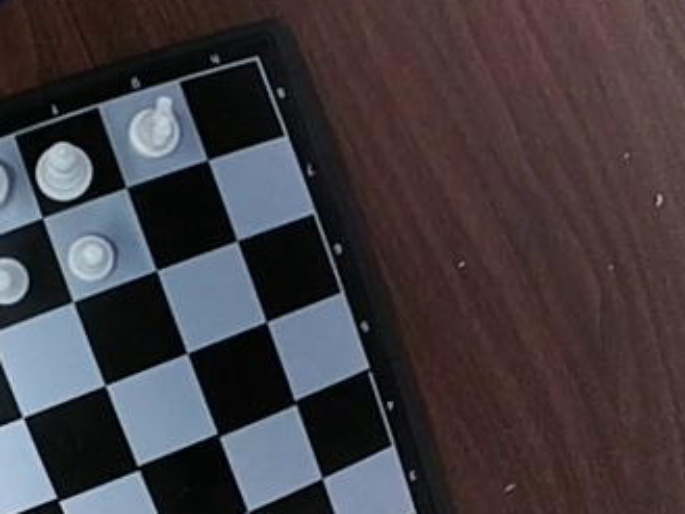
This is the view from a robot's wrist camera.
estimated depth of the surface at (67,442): 8.9 inches
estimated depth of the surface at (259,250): 10.2 inches
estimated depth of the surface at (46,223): 9.0 inches
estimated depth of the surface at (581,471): 13.1 inches
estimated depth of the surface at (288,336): 10.3 inches
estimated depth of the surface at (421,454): 11.0 inches
